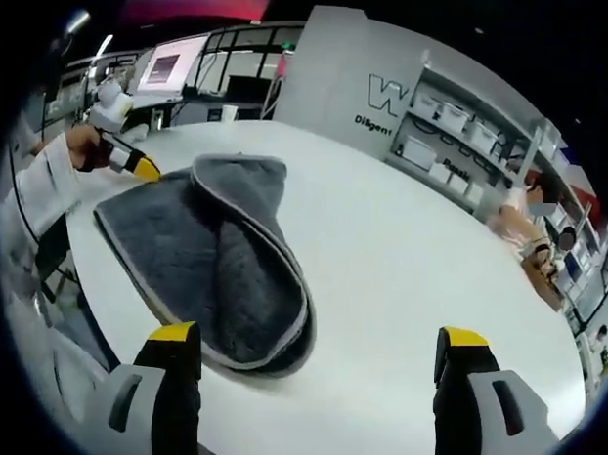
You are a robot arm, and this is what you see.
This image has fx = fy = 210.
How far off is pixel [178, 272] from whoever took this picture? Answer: 17.3 cm
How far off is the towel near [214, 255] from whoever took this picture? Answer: 20.4 cm
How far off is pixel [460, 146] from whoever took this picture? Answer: 195.5 cm
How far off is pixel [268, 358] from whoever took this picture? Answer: 11.7 cm
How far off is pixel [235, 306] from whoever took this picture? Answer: 15.0 cm
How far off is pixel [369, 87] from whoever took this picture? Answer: 216.5 cm
